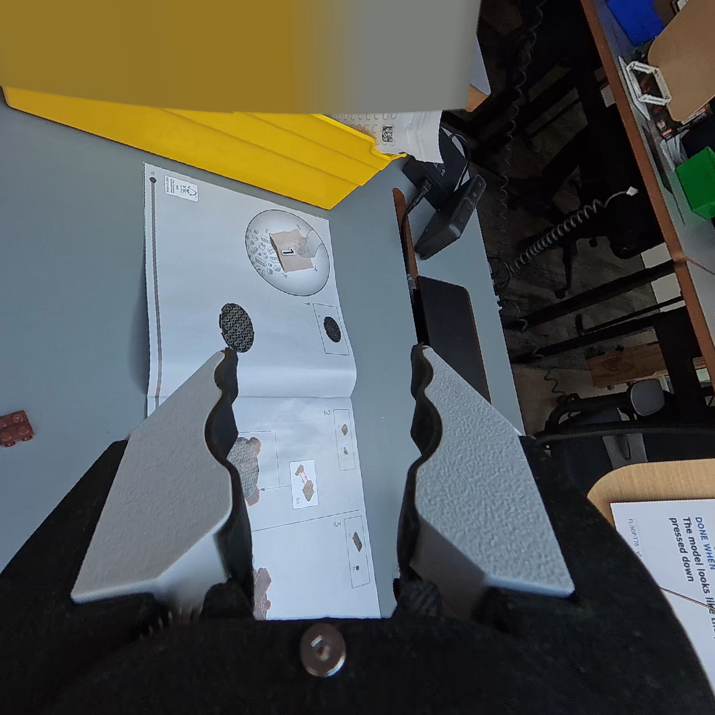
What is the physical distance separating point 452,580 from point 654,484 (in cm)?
31.4

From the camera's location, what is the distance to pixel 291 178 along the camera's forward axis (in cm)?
35.9

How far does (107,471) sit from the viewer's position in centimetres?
7.7

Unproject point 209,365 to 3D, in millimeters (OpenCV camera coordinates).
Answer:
(-47, 3, 116)

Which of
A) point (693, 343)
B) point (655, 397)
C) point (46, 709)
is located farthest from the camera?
point (693, 343)

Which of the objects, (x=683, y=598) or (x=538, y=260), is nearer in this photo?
(x=683, y=598)

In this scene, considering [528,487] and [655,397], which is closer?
[528,487]

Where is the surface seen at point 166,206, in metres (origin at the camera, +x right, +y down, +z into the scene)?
(-0.155, -0.120, 0.305)

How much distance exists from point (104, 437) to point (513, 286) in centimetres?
227.8

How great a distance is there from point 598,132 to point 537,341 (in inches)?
38.95

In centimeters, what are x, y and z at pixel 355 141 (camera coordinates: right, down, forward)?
(-0.4, -17.1, 32.1)

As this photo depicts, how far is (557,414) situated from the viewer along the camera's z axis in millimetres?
1287

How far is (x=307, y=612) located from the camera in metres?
0.277

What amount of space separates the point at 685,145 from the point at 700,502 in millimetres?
2165

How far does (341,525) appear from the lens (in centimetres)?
31.6

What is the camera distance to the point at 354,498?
33.3 centimetres

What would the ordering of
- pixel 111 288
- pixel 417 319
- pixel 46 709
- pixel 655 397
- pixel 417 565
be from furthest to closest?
pixel 655 397, pixel 417 319, pixel 111 288, pixel 417 565, pixel 46 709

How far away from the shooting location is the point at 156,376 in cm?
25.3

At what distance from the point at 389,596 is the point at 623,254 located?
2559 millimetres

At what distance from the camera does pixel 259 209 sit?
14.25 inches

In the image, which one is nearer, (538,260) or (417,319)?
(417,319)

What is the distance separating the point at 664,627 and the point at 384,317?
0.375 meters

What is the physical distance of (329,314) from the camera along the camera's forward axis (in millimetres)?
372
